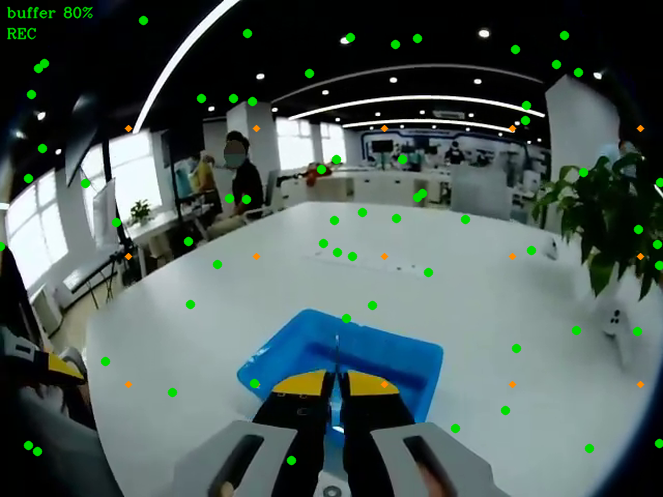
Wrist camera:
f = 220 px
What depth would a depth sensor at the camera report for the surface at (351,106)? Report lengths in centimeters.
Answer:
445.9
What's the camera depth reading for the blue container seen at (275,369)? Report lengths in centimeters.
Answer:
21.7
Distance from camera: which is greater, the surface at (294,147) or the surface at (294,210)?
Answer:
surface at (294,147)
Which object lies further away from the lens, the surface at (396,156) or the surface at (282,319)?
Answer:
surface at (396,156)
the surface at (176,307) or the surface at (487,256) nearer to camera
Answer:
surface at (176,307)
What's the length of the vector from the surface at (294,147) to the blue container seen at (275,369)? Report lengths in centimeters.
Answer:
583.1
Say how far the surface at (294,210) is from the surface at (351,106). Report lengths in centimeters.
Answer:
514.3
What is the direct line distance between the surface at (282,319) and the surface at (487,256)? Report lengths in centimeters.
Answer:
48.5
